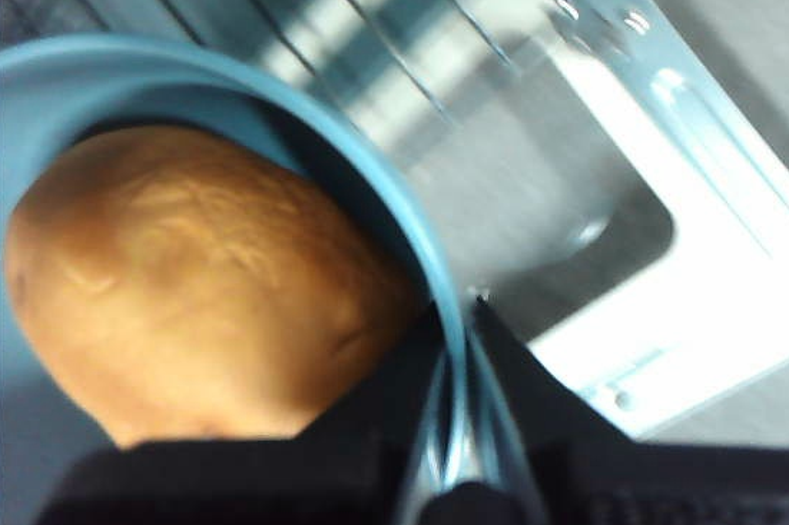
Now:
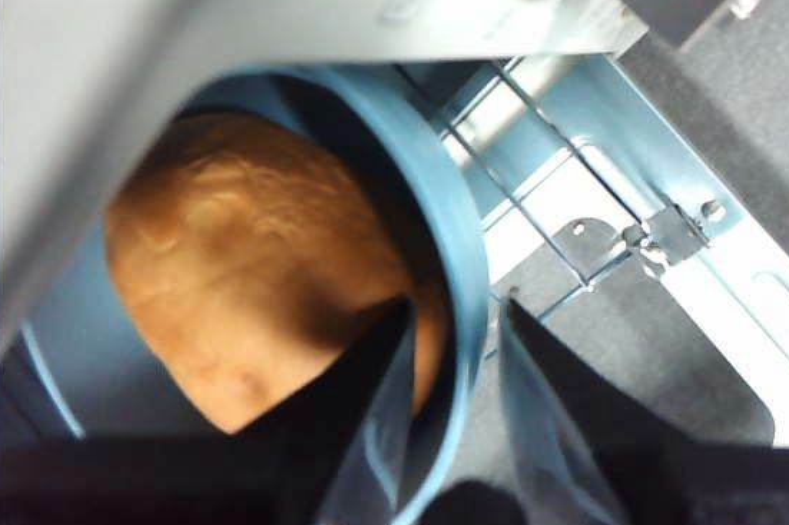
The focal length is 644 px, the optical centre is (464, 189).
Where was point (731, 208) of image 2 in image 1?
[653, 20]
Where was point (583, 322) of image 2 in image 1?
[510, 170]
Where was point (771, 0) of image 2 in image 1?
out of view
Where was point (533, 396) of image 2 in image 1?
on the gripper
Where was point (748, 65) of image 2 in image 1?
out of view
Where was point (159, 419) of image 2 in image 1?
hidden
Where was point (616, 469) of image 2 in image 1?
on the gripper
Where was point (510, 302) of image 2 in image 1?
on the gripper
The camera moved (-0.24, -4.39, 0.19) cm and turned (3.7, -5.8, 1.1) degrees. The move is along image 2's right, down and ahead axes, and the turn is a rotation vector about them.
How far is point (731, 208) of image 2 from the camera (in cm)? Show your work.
Match in image 1: (653, 20)
Lens distortion: small
With the camera's turn undone = (653, 20) rotated by (-3.7, 5.8, -1.1) degrees = (720, 54)
Disparity in y = 54 − 208 = -154 px
Pixels from centre = 54 − 189 = -135 px
Depth = (focal length × move down − pixels from centre × move ahead) ÷ disparity = (644 × (-4.39) − (-135) × 0.19) ÷ (-154) = (-2827.16 − (-25.65)) ÷ (-154) = -2801.51 ÷ (-154) = 18.2 cm
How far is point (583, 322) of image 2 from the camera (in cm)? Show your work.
Match in image 1: (510, 170)
Lens distortion: small
With the camera's turn undone = (510, 170) rotated by (-3.7, 5.8, -1.1) degrees = (576, 210)
Disparity in y = 210 − 322 = -112 px
Pixels from centre = 210 − 189 = 21 px
Depth = (focal length × move down − pixels from centre × move ahead) ÷ disparity = (644 × (-4.39) − 21 × 0.19) ÷ (-112) = (-2827.16 − 3.99) ÷ (-112) = -2831.15 ÷ (-112) = 25.3 cm
